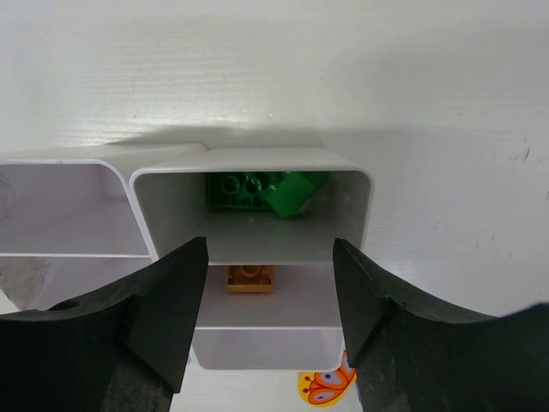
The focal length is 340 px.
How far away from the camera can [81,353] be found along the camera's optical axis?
0.192 feet

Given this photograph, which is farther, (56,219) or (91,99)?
(91,99)

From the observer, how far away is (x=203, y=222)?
215mm

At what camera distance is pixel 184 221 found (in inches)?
7.31

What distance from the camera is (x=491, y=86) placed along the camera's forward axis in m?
0.242

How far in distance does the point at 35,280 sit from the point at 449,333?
0.771 feet

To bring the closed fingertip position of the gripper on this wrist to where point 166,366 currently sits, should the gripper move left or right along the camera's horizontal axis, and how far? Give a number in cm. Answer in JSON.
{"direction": "left", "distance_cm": 2.9}

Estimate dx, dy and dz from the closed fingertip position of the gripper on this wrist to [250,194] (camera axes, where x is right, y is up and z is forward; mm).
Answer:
(-15, 25, 79)

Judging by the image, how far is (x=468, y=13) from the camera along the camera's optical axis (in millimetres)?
231

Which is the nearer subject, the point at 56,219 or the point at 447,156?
the point at 56,219

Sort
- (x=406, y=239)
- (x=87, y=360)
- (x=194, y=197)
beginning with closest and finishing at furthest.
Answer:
(x=87, y=360) < (x=194, y=197) < (x=406, y=239)

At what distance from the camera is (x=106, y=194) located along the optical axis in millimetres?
268

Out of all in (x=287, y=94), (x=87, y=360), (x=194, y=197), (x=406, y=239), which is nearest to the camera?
(x=87, y=360)

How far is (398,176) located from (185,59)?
0.182 meters

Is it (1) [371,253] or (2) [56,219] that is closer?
(2) [56,219]

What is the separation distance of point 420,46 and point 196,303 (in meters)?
0.226

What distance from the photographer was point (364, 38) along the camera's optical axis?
23.7cm

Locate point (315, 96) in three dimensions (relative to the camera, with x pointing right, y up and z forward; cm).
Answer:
(2.4, 7.9, 24.8)

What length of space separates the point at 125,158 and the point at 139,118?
12.9 centimetres

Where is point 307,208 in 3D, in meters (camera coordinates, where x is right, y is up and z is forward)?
(0.020, -0.004, 0.260)

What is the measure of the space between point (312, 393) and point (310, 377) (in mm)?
16

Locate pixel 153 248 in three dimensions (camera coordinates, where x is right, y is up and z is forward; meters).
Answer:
(-0.058, -0.020, 0.152)

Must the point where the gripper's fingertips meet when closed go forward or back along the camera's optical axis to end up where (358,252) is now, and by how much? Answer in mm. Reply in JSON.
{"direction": "back", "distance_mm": 24}

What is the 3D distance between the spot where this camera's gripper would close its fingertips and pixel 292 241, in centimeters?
3.6

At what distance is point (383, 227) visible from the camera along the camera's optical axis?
27.0 centimetres

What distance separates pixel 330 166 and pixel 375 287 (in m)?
0.052

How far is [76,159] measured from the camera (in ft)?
0.420
